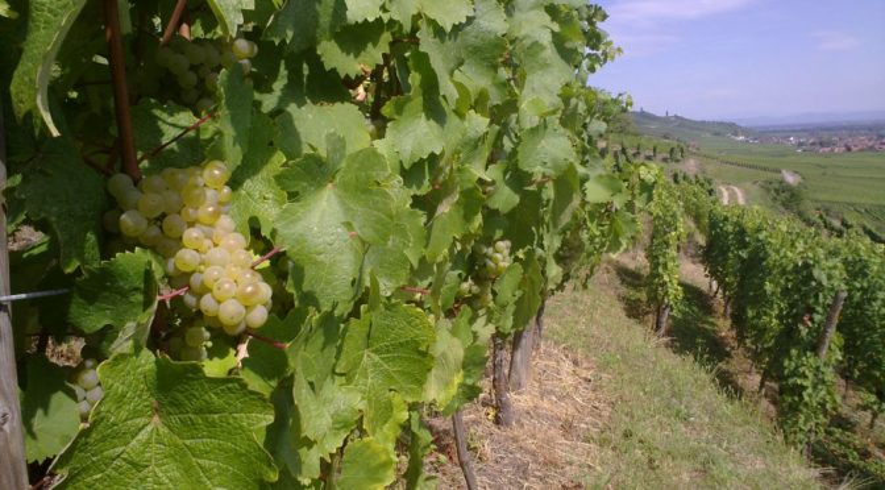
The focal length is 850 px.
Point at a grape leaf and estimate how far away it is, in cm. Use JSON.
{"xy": [340, 225], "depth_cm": 71.6}
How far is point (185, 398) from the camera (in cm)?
67.6
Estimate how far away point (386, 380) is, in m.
0.777
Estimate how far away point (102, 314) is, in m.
0.686
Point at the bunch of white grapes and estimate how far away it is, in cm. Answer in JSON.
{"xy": [195, 248], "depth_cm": 69.6}
